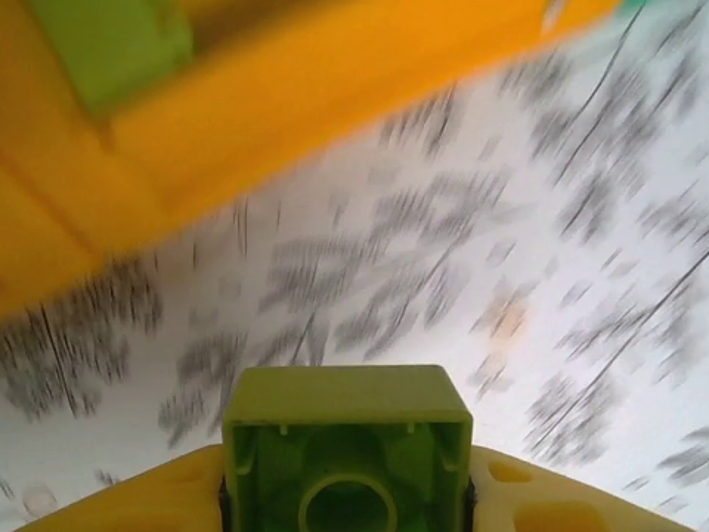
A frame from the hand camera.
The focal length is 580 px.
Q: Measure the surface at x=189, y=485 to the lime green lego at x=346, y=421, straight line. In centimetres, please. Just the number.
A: 2.4
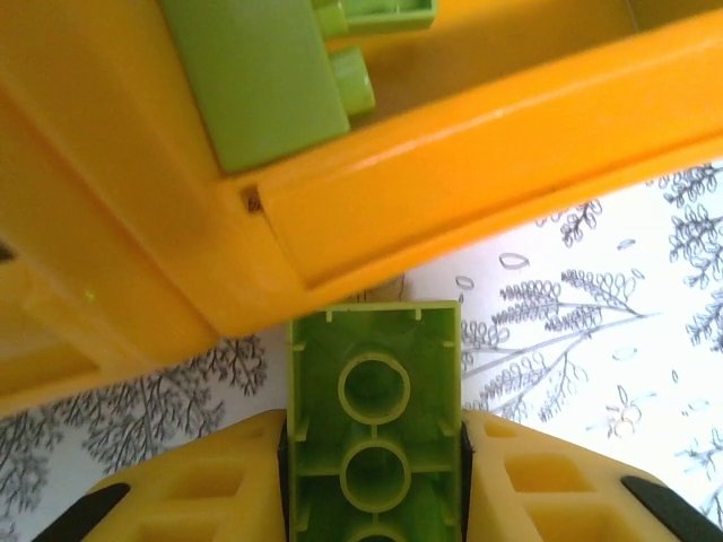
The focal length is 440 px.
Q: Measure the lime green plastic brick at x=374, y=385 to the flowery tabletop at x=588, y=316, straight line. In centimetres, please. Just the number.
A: 5.8
